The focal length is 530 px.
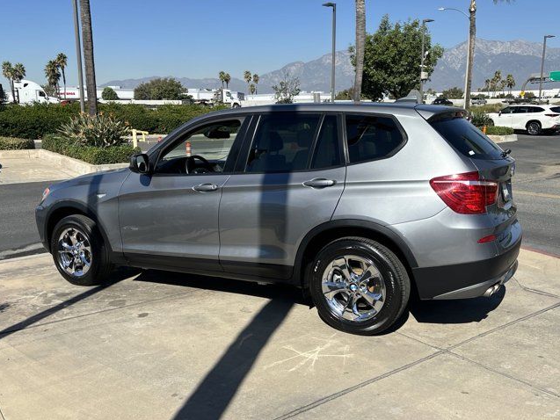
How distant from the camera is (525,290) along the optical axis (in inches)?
207

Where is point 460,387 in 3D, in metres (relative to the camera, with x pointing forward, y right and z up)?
(3.38, 1.15, -1.14)

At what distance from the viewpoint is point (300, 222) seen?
4223 mm

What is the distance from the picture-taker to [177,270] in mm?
4987

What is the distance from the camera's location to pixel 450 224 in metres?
3.76

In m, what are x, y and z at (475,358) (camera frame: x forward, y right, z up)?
(3.80, 1.40, -1.06)

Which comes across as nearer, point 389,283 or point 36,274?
point 389,283

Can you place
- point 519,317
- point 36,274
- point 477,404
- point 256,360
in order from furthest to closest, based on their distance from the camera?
point 36,274 > point 519,317 > point 256,360 > point 477,404

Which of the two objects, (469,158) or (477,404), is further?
(469,158)

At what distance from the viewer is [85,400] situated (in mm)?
3296

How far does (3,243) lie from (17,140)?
1416 centimetres

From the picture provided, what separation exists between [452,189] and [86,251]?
3.66 meters

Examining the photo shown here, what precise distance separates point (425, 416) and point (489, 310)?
6.49 ft

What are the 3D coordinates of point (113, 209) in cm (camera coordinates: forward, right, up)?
(516, -162, 0)

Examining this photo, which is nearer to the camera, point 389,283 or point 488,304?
point 389,283

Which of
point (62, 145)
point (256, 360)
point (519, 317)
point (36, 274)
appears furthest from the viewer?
point (62, 145)

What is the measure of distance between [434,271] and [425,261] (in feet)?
0.34

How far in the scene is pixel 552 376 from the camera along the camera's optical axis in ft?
11.6

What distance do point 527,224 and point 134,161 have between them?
250 inches

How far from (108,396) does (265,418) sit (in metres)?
1.03

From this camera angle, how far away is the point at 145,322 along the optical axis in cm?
453

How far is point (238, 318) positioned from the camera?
4593mm

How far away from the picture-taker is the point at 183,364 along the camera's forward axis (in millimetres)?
3771
